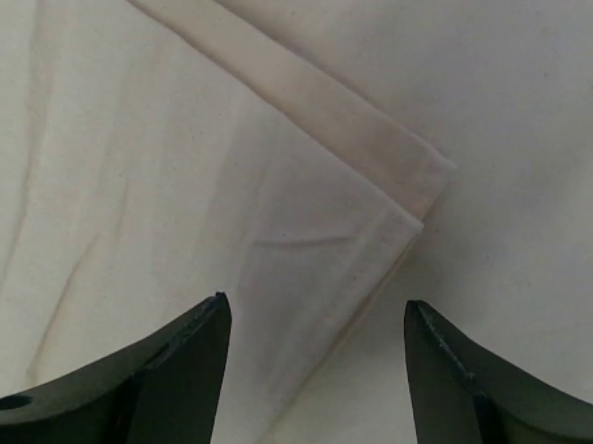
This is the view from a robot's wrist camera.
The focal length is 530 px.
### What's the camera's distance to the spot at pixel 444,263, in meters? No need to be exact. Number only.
0.19

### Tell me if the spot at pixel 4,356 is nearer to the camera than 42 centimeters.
yes

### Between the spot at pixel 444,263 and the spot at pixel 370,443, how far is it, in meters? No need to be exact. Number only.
0.08

